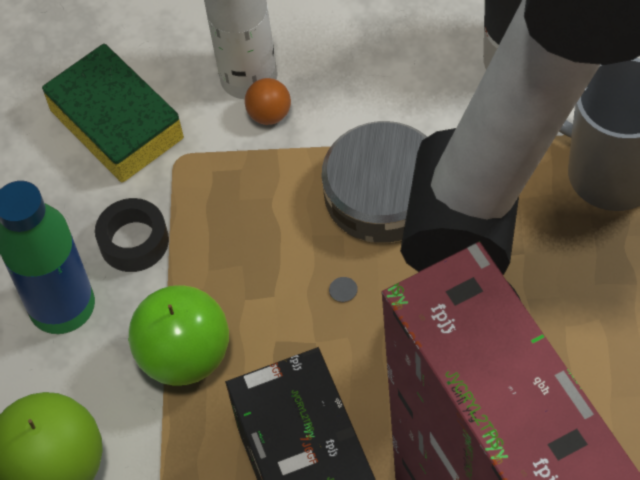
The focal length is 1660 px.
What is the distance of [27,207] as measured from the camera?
3.392 ft

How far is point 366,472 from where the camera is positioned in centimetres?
98.8

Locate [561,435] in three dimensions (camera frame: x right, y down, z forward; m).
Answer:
(0.112, 0.090, 0.765)

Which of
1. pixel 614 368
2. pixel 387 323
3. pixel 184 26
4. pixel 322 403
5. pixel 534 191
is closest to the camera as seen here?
pixel 387 323

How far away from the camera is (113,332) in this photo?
1.140 m

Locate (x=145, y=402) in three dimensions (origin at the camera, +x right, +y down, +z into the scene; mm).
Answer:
(-117, 109, 1111)

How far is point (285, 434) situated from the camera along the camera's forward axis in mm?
1004

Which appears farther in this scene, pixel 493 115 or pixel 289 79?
pixel 289 79

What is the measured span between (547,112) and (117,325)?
0.417 m

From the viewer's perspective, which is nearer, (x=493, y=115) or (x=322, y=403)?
(x=493, y=115)

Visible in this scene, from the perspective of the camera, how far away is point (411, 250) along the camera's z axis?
3.137 feet

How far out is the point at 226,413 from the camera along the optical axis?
1.101 m

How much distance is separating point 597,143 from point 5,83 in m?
0.453

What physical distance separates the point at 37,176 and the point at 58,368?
0.159 m

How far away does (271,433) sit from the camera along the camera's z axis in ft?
3.297

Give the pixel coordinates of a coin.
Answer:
(343,289)

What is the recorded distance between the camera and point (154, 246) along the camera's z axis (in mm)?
1150

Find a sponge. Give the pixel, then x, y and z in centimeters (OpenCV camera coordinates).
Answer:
[113,112], at (-14.9, -9.2, 119.7)

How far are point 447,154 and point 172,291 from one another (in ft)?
0.821
